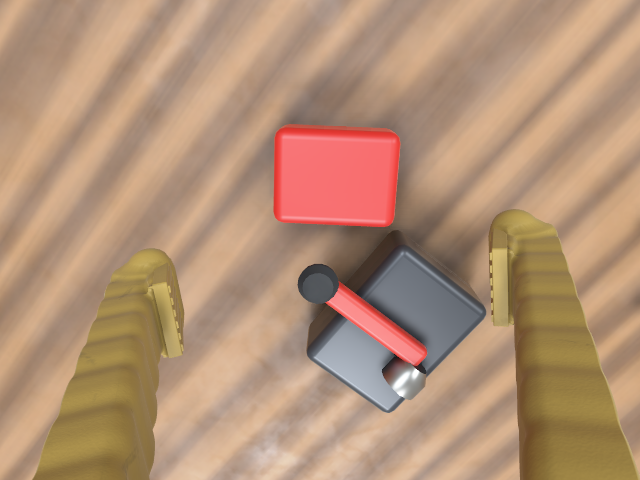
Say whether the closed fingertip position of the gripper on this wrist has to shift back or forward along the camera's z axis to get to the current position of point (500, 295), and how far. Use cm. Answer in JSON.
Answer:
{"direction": "back", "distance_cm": 4.2}

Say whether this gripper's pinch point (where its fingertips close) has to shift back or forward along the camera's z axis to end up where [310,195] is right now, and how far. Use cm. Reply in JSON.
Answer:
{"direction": "forward", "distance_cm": 12.6}

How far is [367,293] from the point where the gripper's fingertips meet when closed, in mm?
145

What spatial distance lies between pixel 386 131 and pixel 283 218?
96 mm

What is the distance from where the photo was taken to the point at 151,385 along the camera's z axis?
0.154 meters

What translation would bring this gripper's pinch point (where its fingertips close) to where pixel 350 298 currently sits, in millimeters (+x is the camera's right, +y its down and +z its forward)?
(17, 28, 128)

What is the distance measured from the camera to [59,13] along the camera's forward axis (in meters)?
0.376

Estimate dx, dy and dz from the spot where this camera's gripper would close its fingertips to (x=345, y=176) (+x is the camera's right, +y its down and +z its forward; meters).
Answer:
(0.013, -0.059, 0.121)

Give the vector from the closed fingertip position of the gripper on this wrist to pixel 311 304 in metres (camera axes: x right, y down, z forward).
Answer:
(-0.013, 0.043, 0.204)

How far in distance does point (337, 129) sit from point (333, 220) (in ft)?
0.213

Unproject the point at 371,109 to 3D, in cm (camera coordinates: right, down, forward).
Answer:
(4.0, -10.2, 38.9)

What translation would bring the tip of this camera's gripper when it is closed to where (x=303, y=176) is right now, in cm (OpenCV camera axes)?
(-1.7, -5.9, 12.2)

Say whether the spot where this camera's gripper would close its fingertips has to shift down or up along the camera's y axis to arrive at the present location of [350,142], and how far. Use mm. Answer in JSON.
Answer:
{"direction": "up", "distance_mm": 82}

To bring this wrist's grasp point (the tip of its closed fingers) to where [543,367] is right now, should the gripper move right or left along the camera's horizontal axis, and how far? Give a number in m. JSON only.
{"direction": "right", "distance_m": 0.045}

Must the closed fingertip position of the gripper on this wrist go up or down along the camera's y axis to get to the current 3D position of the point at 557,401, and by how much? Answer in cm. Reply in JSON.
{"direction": "down", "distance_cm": 1.8}

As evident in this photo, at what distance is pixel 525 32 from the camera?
37.1cm

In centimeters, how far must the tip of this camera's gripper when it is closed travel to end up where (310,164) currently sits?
13.8

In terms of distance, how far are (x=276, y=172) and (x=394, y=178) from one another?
0.084m

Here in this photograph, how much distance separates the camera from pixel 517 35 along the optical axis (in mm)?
372

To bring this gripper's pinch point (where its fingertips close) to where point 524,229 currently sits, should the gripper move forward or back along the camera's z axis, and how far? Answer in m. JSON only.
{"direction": "back", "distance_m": 0.030}
